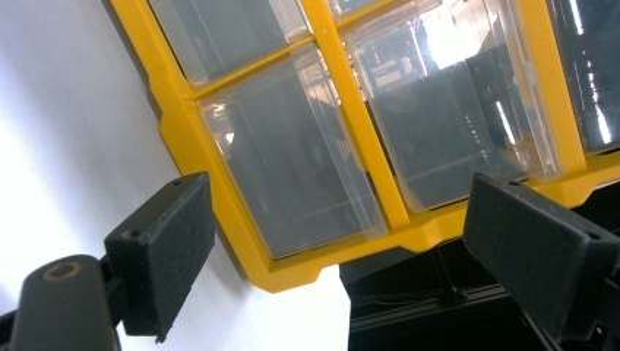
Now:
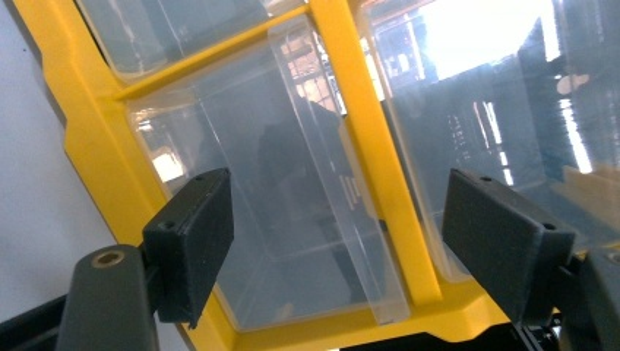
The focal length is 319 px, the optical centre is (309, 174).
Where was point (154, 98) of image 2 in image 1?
[215, 98]
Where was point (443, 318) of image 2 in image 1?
[410, 233]
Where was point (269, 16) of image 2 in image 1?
[288, 43]
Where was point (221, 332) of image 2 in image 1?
[261, 256]
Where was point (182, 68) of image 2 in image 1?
[235, 77]
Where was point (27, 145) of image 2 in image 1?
[142, 129]
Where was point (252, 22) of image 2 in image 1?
[277, 47]
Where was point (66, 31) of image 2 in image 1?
[163, 58]
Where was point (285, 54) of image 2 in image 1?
[300, 66]
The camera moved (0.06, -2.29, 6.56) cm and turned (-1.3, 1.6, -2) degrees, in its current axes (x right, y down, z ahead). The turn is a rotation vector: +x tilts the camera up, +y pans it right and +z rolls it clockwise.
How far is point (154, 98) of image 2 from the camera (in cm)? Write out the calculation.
Same point in image 1: (215, 98)
Lens distortion: small
With the camera's turn undone = (215, 98) rotated by (1.3, -1.6, 2) degrees = (208, 86)
Shift in x = 208 − 154 = 54 px
Pixels from centre = 208 − 309 = -101 px
Depth = (focal length × move right − pixels from centre × move ahead) / shift = (319 × 0.06 − (-101) × 6.56) / 54 = (19.14 − (-662.56)) / 54 = 681.7 / 54 = 12.6 cm
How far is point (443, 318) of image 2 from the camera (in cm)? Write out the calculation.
Same point in image 1: (410, 233)
Lens distortion: small
With the camera's turn undone = (410, 233) rotated by (1.3, -1.6, 2) degrees = (398, 228)
Shift in y = 228 − 318 = -90 px
Pixels from centre = 228 − 174 = 54 px
Depth = (focal length × move down − pixels from centre × move ahead) / shift = (319 × (-2.29) − 54 × 6.56) / (-90) = (-730.51 − 354.24) / (-90) = -1084.75 / (-90) = 12.1 cm
